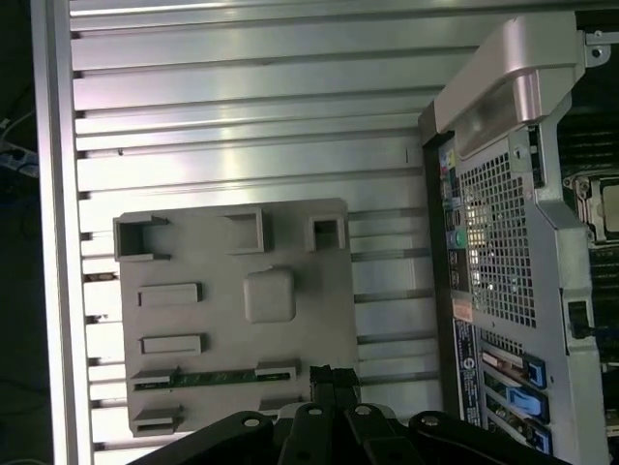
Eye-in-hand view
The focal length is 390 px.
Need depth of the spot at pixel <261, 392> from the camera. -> 35.6 cm
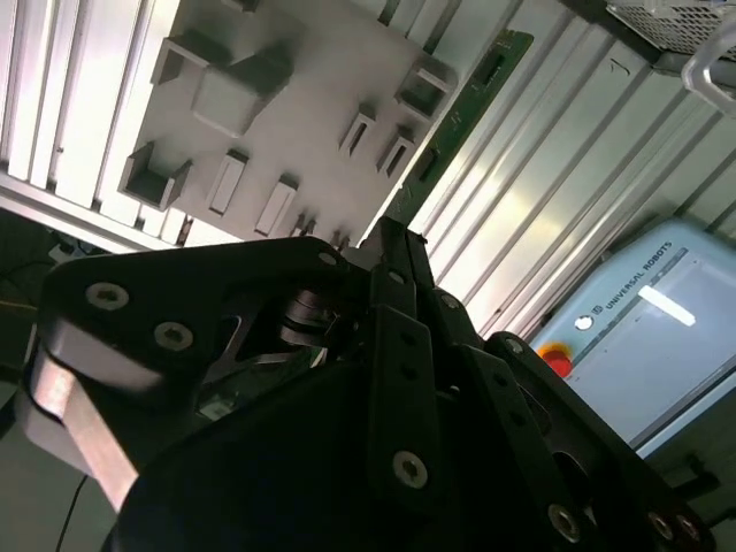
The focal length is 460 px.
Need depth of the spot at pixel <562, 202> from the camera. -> 41.4 cm
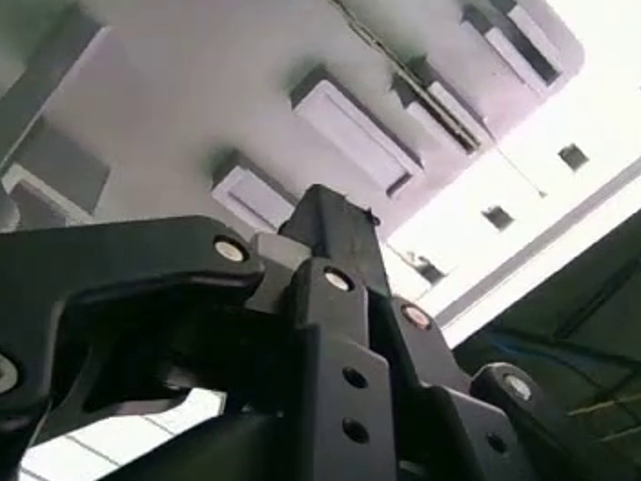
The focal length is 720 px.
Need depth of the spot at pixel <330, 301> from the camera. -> 11.7 cm
